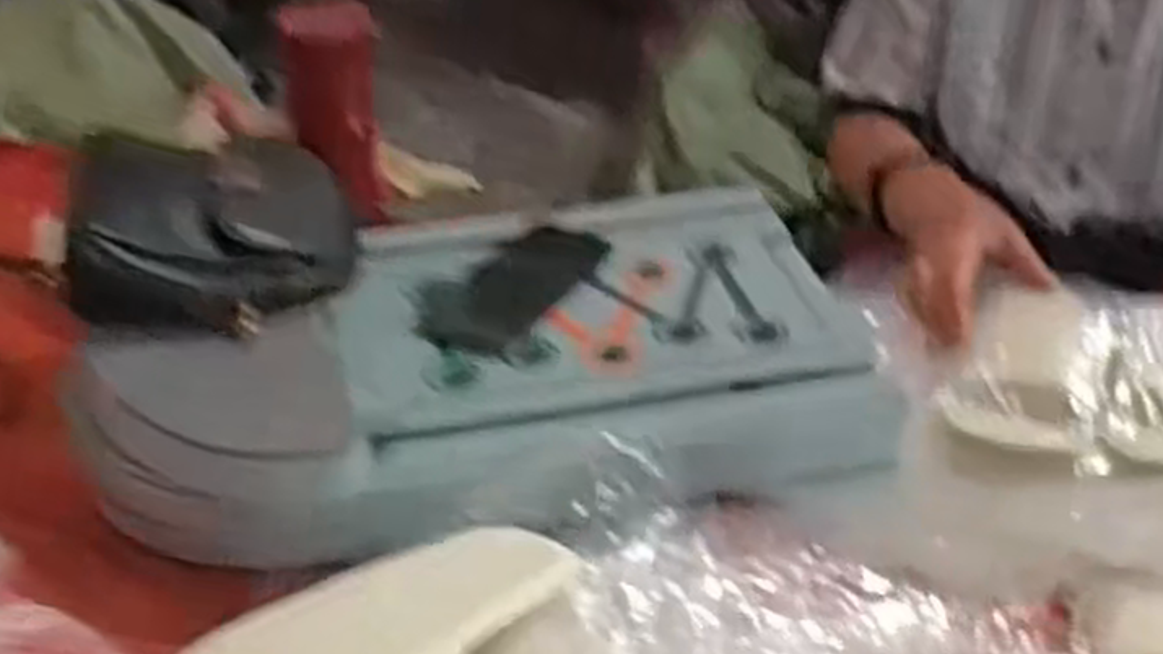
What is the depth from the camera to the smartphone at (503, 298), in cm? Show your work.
Edge pixels: (426, 339), (606, 241)
Actual span across the line of sight ≈ 14.7 cm
Span in pixels = sqrt((606 - 426)^2 + (339 - 241)^2) = 205 px
Focal length ≈ 1280 px
Distance from the camera = focal length * actual span / span in pixels = 1280 * 14.7 / 205 = 91.8 cm
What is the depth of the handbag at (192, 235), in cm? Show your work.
Edge pixels: (65, 235), (358, 235)
Actual span across the line of sight ≈ 18.9 cm
Span in pixels = 358 - 65 = 293 px
Distance from the camera = focal length * actual span / span in pixels = 1280 * 18.9 / 293 = 82.6 cm
